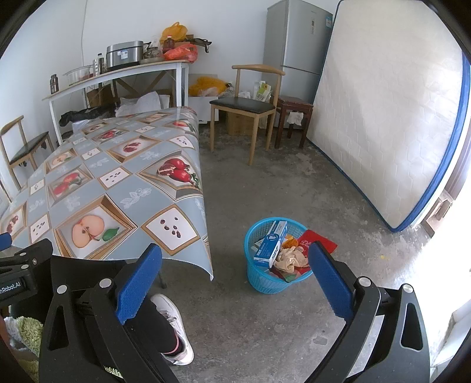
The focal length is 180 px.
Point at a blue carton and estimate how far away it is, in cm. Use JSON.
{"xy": [267, 253], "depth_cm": 48.3}
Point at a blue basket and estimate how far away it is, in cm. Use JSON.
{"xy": [272, 287], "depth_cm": 54.2}
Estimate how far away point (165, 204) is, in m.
0.264
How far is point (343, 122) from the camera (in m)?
1.250
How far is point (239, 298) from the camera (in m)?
0.598
